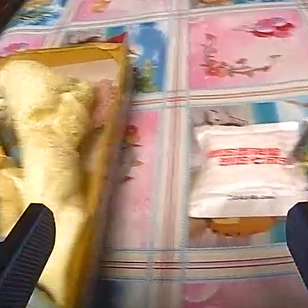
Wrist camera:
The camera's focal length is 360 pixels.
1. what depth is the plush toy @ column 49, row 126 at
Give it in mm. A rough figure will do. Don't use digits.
two hundred twenty-four millimetres
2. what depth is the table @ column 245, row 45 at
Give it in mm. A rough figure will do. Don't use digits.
three hundred forty-six millimetres
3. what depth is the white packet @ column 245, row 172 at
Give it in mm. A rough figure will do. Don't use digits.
two hundred twenty-seven millimetres
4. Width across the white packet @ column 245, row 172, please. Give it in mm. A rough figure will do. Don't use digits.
seventy-two millimetres
